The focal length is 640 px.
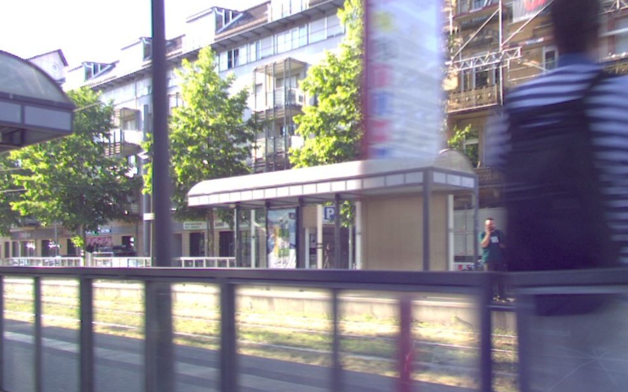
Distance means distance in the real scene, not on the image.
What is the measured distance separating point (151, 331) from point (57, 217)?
127 ft

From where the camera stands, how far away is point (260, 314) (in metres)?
14.4

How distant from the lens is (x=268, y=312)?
15.1 m

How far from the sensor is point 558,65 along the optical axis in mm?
1874

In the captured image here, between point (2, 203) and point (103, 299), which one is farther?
point (2, 203)

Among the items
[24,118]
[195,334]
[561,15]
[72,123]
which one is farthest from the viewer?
[195,334]

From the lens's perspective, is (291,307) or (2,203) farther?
(2,203)

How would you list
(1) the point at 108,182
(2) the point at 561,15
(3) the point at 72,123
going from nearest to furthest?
1. (2) the point at 561,15
2. (3) the point at 72,123
3. (1) the point at 108,182

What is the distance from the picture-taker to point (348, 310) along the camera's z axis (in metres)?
13.4

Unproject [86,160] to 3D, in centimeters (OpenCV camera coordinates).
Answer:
(-1976, -292, 5751)

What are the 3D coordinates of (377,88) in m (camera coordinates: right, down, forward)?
(0.23, -0.36, 2.26)

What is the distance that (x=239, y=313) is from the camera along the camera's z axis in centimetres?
1474

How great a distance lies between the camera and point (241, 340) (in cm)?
994

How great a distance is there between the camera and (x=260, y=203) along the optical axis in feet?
62.6

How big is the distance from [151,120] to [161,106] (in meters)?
0.08

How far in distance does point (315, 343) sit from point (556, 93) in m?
7.93

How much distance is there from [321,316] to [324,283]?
10.7 feet

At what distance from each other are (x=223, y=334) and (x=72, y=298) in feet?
40.5

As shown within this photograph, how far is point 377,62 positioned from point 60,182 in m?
48.0

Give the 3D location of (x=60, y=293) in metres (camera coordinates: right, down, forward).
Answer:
(-8.69, 3.31, 22.52)

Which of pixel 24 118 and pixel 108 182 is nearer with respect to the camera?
pixel 24 118

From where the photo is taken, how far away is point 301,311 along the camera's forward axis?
47.1 feet

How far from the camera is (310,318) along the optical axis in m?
13.3
